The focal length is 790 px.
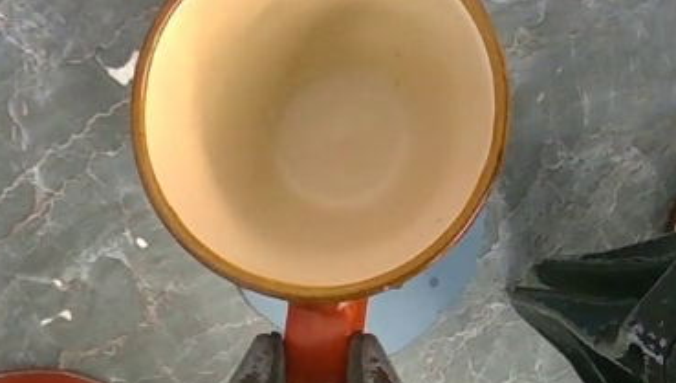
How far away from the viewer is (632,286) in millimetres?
238

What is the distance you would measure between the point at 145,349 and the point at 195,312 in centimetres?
1.9

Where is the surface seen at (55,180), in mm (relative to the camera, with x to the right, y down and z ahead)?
(-83, -3, 231)

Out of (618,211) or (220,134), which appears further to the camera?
(618,211)

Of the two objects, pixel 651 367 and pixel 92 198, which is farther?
pixel 92 198

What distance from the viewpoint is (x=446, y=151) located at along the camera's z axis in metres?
0.139

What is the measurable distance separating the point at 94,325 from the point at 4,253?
1.35 inches

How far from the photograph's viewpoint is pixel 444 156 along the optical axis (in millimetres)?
140

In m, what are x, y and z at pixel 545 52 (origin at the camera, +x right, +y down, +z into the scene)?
(0.073, -0.048, 0.283)

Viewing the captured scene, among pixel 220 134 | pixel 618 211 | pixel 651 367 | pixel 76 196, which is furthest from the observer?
pixel 618 211

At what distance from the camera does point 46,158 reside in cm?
22.9

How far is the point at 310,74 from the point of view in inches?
5.79

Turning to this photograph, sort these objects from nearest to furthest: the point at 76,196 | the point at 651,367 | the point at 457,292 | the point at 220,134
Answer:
the point at 220,134 < the point at 651,367 < the point at 76,196 < the point at 457,292

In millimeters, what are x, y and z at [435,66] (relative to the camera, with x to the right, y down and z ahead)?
(17, -21, 140)

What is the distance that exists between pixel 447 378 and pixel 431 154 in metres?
0.169

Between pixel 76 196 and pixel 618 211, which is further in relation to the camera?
pixel 618 211

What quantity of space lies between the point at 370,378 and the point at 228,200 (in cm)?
4.5

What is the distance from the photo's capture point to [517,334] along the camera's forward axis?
29.8cm

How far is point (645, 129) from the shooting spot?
30.4 cm

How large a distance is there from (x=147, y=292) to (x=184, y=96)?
123 millimetres

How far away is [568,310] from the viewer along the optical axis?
243mm

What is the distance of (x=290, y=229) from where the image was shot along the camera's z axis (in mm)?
142
